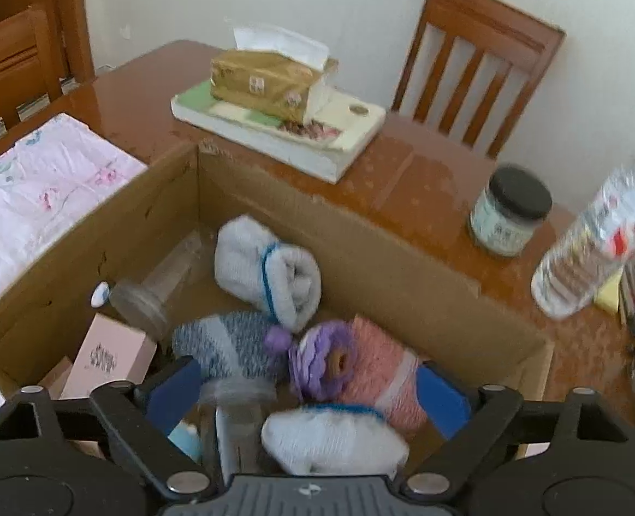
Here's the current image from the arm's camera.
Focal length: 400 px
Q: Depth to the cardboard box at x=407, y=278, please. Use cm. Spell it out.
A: Twenty-six centimetres
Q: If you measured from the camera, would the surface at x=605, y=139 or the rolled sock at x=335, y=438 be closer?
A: The rolled sock at x=335, y=438
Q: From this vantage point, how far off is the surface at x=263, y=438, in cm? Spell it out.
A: Twenty-one centimetres
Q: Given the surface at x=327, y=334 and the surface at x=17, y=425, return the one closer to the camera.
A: The surface at x=17, y=425
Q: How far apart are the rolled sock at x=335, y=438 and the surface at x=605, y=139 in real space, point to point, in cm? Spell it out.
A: One hundred seventeen centimetres
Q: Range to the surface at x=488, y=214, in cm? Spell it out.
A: Thirty-nine centimetres
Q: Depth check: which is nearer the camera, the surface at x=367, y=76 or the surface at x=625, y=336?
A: The surface at x=625, y=336
